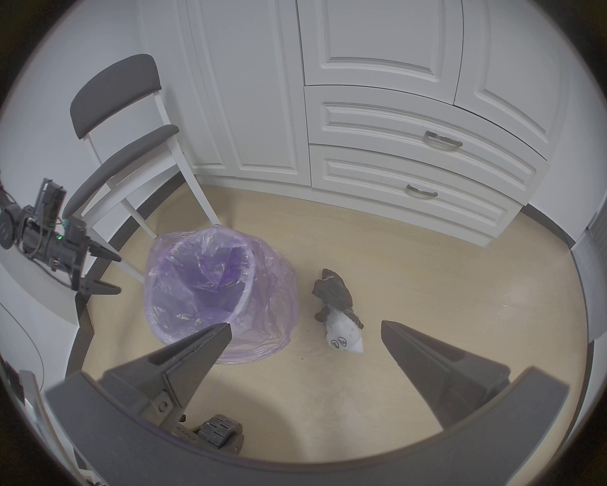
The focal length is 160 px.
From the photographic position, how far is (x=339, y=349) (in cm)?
32.8

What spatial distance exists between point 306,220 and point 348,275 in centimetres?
27.5

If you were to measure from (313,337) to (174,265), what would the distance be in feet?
1.21

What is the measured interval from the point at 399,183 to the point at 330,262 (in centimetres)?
34.9

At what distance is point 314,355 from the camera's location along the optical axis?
35.7cm

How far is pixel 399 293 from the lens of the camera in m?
0.43

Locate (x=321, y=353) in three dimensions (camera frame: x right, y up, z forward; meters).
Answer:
(0.045, -0.270, 0.358)

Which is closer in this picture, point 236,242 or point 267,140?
point 236,242

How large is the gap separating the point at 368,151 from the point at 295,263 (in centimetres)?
42.2

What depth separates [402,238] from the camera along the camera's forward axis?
1.797 ft

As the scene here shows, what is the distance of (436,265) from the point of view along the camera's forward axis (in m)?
0.47

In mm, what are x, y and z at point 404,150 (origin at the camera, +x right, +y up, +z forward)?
(292, 269, 382)

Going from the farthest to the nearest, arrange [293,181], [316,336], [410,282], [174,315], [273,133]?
[293,181] > [273,133] > [410,282] > [316,336] > [174,315]

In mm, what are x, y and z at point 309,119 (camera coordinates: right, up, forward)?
(19, 379, 425)

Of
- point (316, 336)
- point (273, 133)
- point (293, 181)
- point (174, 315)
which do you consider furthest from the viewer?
point (293, 181)

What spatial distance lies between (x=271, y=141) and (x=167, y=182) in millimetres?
878

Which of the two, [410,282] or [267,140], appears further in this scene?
[267,140]

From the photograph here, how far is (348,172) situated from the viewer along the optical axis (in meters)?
0.53

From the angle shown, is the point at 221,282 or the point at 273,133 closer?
the point at 221,282

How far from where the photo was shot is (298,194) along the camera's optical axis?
27.93 inches

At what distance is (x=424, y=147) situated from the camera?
1.147 ft

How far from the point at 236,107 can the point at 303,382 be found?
0.87 m

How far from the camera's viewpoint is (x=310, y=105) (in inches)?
15.33
